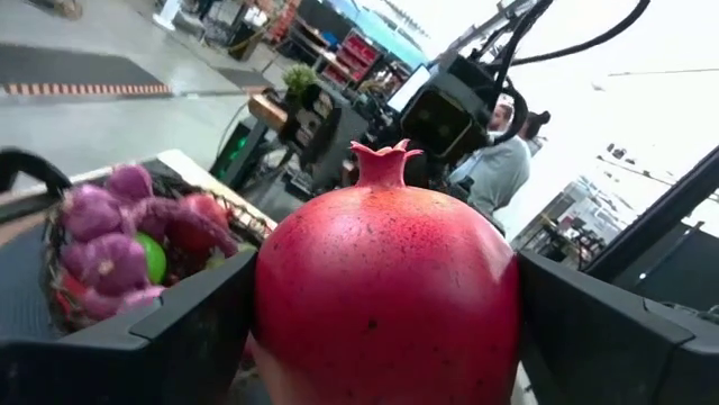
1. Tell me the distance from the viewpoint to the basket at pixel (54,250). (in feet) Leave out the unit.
1.1
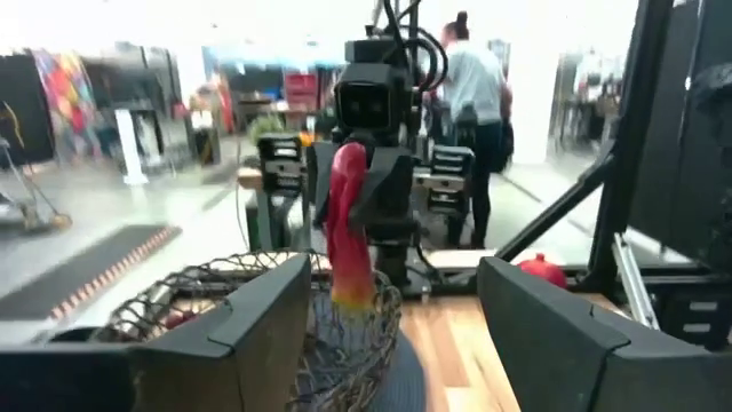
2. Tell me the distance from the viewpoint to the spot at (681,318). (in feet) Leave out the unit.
2.0
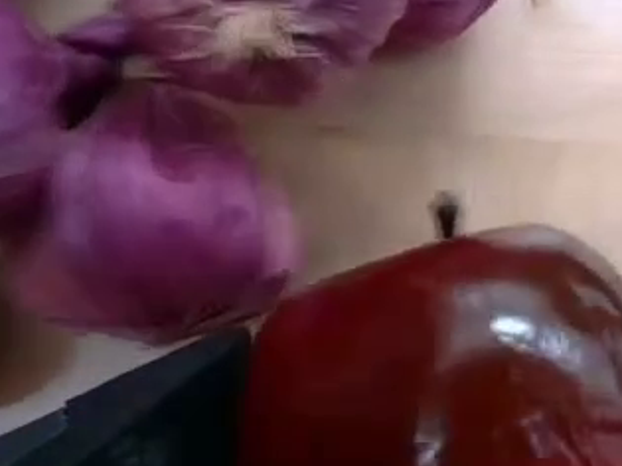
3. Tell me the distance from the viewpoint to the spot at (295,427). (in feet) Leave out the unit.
0.3
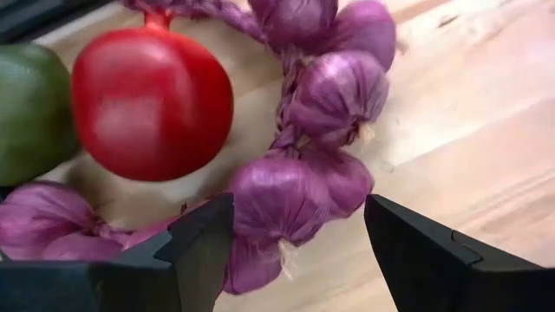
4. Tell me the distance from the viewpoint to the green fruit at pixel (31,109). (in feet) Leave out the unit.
0.5
